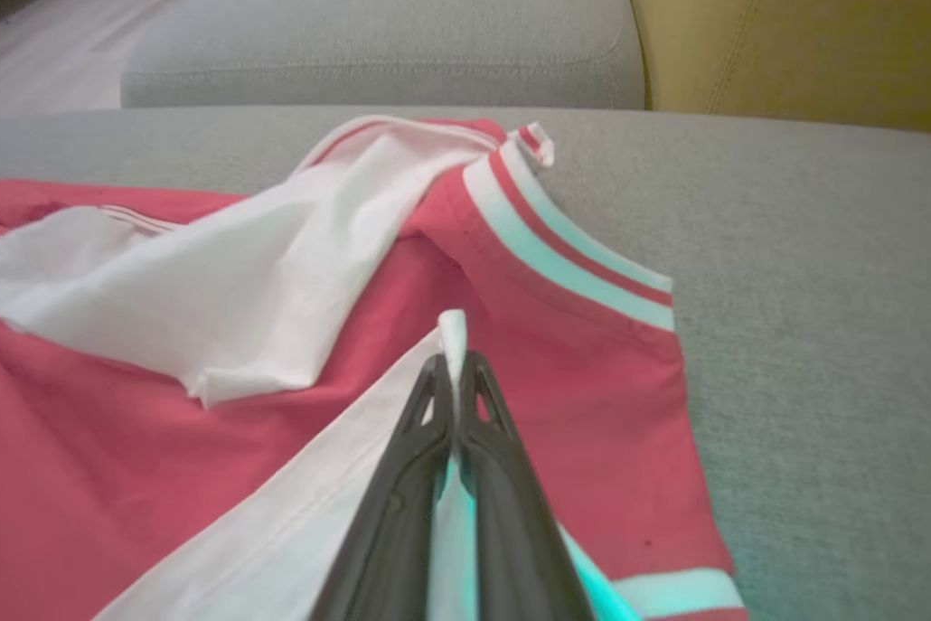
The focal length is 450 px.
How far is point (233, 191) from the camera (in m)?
0.218
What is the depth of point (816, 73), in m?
0.301
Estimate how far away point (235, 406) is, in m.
0.119
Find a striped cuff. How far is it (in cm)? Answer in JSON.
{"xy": [568, 250], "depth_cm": 12.0}
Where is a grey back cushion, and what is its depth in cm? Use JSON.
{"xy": [376, 32], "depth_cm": 40.7}
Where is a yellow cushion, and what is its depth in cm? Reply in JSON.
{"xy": [829, 42], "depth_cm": 28.5}
